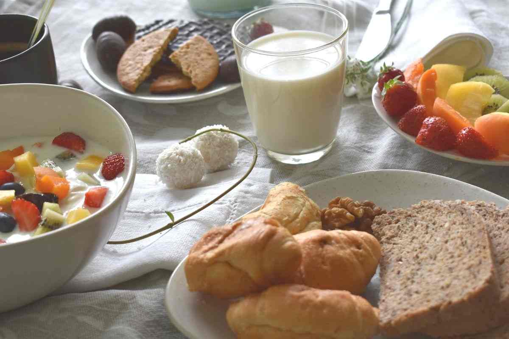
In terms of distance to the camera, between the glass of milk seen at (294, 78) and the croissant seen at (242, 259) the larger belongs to the glass of milk.
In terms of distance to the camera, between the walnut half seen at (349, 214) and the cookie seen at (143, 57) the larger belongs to the cookie.
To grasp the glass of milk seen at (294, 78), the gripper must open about 7.6 cm.
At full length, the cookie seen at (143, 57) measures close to 6.6 cm.
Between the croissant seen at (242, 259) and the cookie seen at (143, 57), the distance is 32.3 cm.
